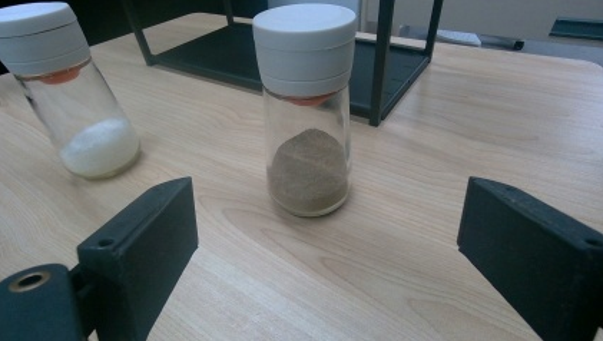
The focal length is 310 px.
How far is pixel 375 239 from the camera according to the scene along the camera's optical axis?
22.6 centimetres

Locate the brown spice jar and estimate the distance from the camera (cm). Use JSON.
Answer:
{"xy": [307, 106], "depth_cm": 18.3}

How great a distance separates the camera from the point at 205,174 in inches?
11.48

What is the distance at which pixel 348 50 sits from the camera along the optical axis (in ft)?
0.549

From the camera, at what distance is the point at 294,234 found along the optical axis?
0.233 metres

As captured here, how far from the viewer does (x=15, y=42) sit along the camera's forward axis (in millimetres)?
204

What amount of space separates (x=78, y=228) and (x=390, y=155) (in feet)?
0.904

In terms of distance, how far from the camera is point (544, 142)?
1.003ft

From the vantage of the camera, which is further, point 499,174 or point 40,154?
point 40,154

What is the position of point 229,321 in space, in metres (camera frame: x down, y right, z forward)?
(0.090, -0.043, 0.185)

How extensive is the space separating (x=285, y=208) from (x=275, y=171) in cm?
3.3

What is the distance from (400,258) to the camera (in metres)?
0.214

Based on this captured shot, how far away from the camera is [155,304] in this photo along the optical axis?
7.1 centimetres

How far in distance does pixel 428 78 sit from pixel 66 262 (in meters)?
0.445

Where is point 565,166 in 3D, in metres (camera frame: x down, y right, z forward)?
(-0.003, 0.236, 0.278)

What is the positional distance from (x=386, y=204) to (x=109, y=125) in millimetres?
247

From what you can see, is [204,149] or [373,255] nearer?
[373,255]

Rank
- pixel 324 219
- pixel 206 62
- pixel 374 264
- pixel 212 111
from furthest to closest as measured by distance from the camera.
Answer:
pixel 206 62
pixel 212 111
pixel 324 219
pixel 374 264
